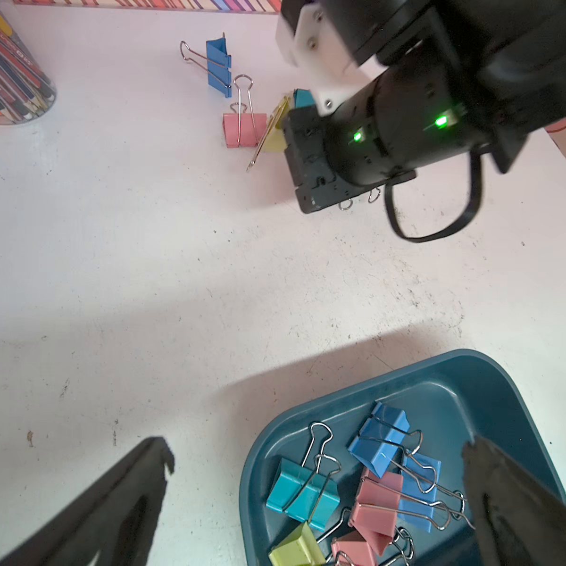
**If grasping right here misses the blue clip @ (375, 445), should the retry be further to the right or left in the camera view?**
right

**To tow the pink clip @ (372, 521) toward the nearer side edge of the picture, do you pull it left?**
no

